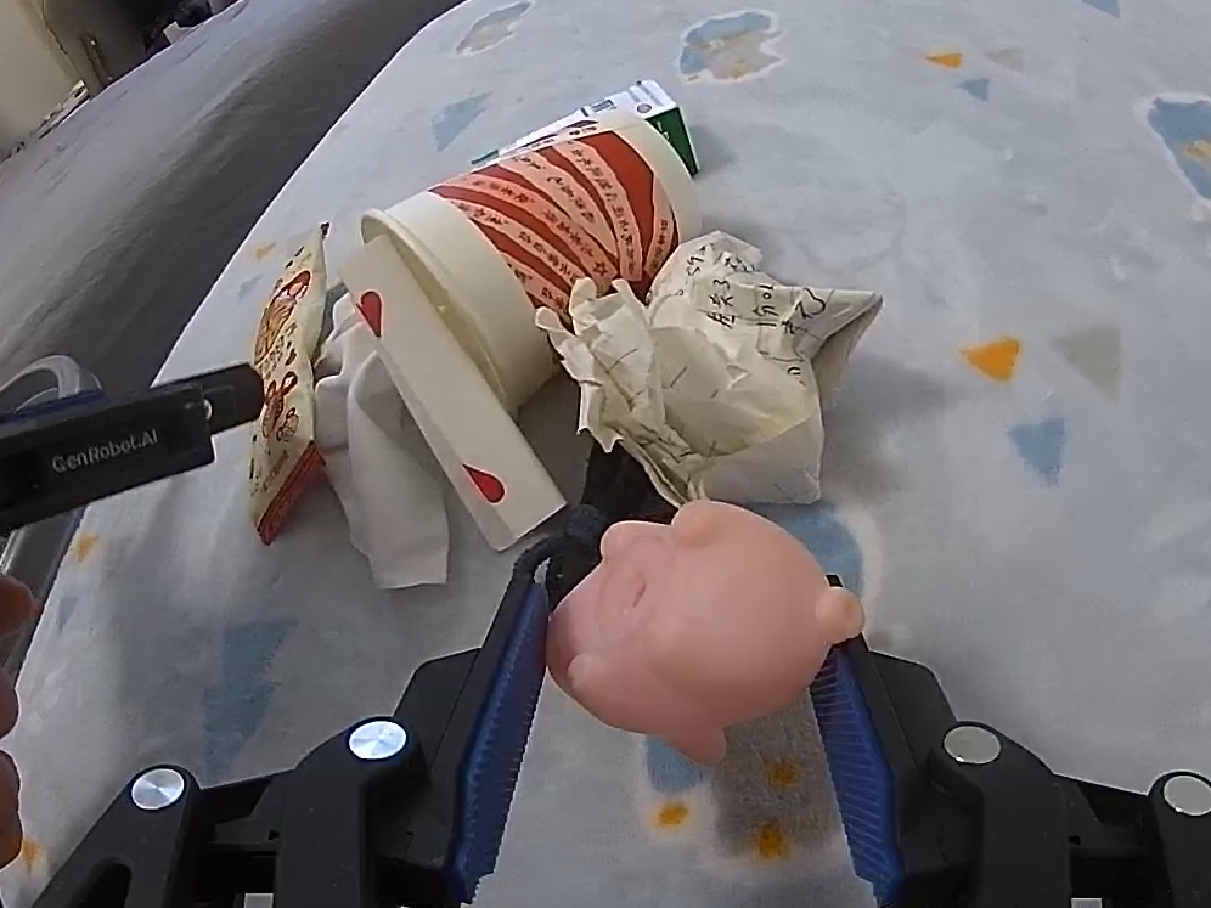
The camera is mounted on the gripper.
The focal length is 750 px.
Q1. Is the pink pig toy at (699, 622) narrow enough to fit in the gripper, which opens to 7 centimeters?
1: Yes
2: No
A1. 1

Q2. The cup at (597, 201) remains still. In the picture, must the pink pig toy at (699, 622) travel down or up to get to it?
1: up
2: down
A2. 1

Q3. With respect to the cup at (597, 201), where is the pink pig toy at (699, 622) in depth from the camera: closer or farther?
1: farther
2: closer
A3. 2

